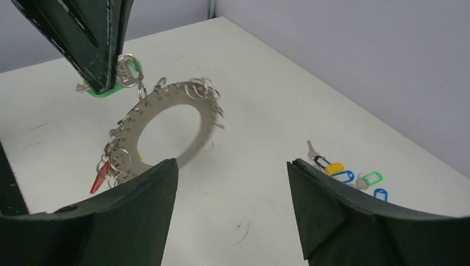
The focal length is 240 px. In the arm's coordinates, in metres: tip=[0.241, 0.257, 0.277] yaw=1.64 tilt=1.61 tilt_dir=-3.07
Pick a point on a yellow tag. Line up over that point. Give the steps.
Yellow tag: at (335, 167)
Going straight down, the gripper lands: below the image
Error right in the image ≈ 0.236 m
Error up in the image ≈ 0.185 m
Image right, in the arm's axes = (cos(yaw), sin(yaw)) = (cos(1.64), sin(1.64)) = (-0.069, 0.998)
Image up, in the arm's axes = (-sin(yaw), cos(yaw)) = (-0.998, -0.069)
Move = error right · image right + error up · image up = 0.236 · (-0.069, 0.998) + 0.185 · (-0.998, -0.069) = (-0.201, 0.223) m
New position = tip + move = (0.241, 0.257) + (-0.201, 0.223) = (0.040, 0.480) m
Distance to move = √((-0.201)² + 0.223²) = 0.300 m
Lined up before moving (within 0.02 m)? 0.300 ≥ 0.02, so no
